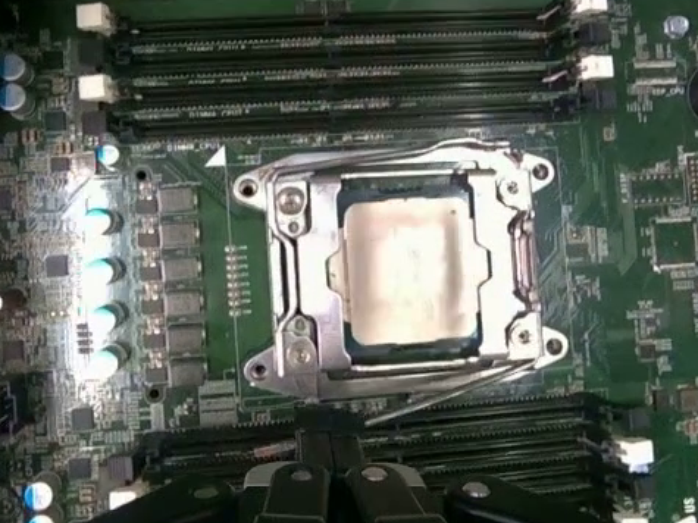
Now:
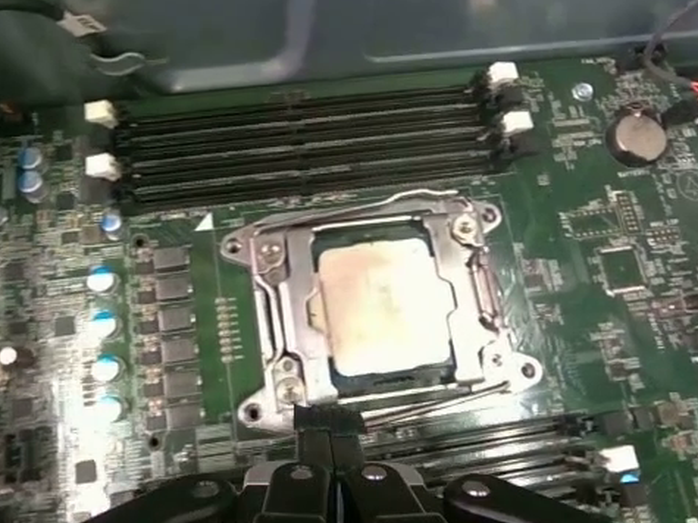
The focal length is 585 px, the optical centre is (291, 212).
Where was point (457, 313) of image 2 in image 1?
[490, 284]
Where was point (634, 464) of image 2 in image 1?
[649, 459]
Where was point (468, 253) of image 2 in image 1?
[511, 216]
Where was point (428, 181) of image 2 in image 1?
[478, 126]
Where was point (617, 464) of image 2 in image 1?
[632, 458]
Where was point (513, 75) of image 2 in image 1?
[602, 6]
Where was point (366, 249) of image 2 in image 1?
[399, 204]
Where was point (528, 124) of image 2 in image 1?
[609, 71]
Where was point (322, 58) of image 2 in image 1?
out of view
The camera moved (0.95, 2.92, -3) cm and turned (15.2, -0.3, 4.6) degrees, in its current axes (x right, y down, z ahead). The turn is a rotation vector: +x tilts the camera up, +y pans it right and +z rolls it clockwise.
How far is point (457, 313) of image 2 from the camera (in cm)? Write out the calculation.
In image 1: (490, 284)
Lens distortion: small
With the camera's turn undone = (490, 284) rotated by (-15.2, 0.3, -4.6) degrees = (519, 433)
Shift in y = 433 - 313 = 120 px
Pixels from centre = 433 - 212 = 221 px
Depth = (focal length * move down - pixels from centre * move ahead) / shift = (585 * 2.92 - 221 * (-3)) / 120 = (1708.2 - (-663)) / 120 = 2371.2 / 120 = 19.8 cm
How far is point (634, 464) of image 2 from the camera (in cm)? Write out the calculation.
In image 1: (649, 459)
Lens distortion: small
With the camera's turn undone = (649, 459) rotated by (-15.2, 0.3, -4.6) degrees = (740, 634)
Shift in y = 634 - 464 = 170 px
Pixels from centre = 634 - 212 = 422 px
Depth = (focal length * move down - pixels from centre * move ahead) / shift = (585 * 2.92 - 422 * (-3)) / 170 = (1708.2 - (-1266)) / 170 = 2974.2 / 170 = 17.5 cm
